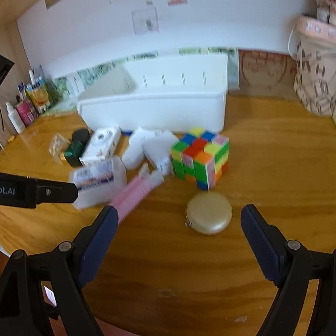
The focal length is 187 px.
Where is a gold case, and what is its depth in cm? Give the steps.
Location: (209, 217)
Edges: (185, 213), (232, 213)
Size in the image = 232 - 185 = 47 px
True size ≈ 5.3 cm
Depth = focal length × true size / size in the image = 187 × 5.3 / 47 = 21.1 cm
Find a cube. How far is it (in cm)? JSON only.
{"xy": [200, 156], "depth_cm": 21.4}
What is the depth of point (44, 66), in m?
0.523
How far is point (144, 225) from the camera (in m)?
0.218
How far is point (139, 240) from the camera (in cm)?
20.4
